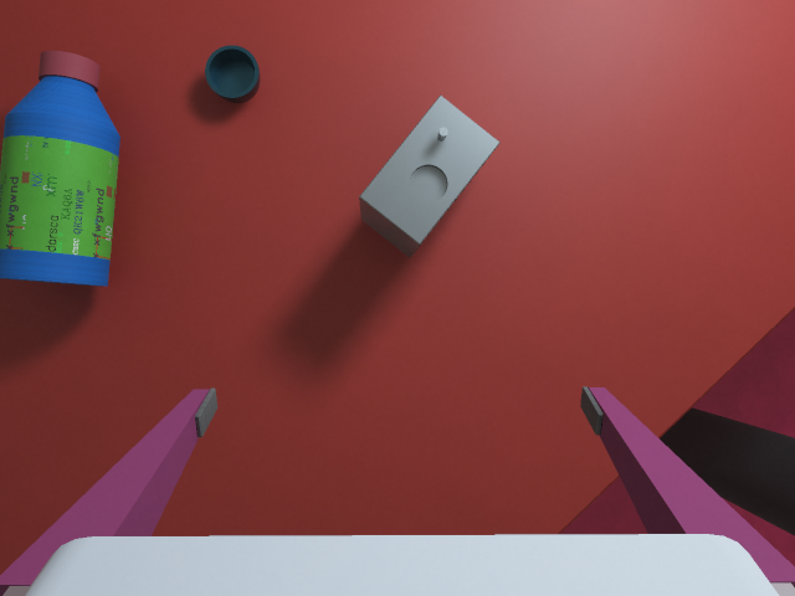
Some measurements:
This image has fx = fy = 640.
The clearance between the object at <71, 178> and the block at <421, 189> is 14 cm.
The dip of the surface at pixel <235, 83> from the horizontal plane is 0°.
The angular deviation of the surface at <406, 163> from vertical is 90°.
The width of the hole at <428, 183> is 2 cm.
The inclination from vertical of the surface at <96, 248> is 19°.
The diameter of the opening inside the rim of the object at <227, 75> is 3 cm.
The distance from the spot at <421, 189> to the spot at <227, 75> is 16 cm.
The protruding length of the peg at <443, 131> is 1 cm.
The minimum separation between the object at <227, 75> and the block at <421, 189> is 10 cm.
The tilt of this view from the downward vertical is 3°.
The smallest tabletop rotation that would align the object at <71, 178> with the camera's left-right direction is 86°.
